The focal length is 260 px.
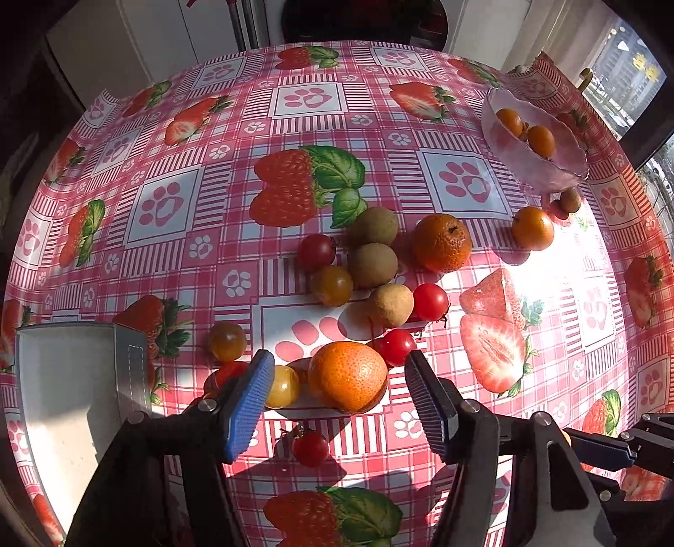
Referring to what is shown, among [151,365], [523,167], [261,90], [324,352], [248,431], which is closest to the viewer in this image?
[248,431]

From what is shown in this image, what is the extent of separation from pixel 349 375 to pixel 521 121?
29.8 centimetres

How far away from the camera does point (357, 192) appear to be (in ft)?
0.59

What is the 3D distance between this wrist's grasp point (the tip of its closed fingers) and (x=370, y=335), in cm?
2.8

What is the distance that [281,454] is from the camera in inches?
5.05

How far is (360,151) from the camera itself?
0.635 feet

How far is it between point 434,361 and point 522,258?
112 millimetres

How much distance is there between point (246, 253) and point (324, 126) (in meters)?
0.14

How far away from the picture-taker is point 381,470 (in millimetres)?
126

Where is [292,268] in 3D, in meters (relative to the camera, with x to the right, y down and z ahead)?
(-0.029, -0.012, 0.162)

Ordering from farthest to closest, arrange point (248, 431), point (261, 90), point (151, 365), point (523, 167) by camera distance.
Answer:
1. point (261, 90)
2. point (523, 167)
3. point (151, 365)
4. point (248, 431)

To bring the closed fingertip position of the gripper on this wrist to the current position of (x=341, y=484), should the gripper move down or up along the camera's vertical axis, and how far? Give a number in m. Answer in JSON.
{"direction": "down", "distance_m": 0.084}

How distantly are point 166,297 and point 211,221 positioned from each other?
64 mm

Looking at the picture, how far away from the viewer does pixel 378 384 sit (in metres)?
0.11

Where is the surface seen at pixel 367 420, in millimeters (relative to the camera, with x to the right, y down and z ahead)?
(16, 77, 136)

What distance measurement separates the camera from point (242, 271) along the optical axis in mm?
161

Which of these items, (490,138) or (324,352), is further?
(490,138)

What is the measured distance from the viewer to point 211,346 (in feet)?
0.43

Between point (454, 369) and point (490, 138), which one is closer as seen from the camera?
point (454, 369)

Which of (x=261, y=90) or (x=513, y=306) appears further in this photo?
(x=261, y=90)

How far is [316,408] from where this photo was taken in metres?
0.14

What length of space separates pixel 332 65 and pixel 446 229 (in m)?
0.28

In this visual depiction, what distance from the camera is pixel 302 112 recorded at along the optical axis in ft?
0.69

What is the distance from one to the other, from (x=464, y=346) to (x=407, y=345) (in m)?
0.04

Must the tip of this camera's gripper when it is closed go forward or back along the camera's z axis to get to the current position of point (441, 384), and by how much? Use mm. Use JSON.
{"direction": "back", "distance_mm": 50}

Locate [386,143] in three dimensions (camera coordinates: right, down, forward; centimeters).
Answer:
(4.1, -12.3, 19.7)

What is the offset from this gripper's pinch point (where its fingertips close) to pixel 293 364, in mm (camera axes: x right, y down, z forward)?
(-26, 11, 15)
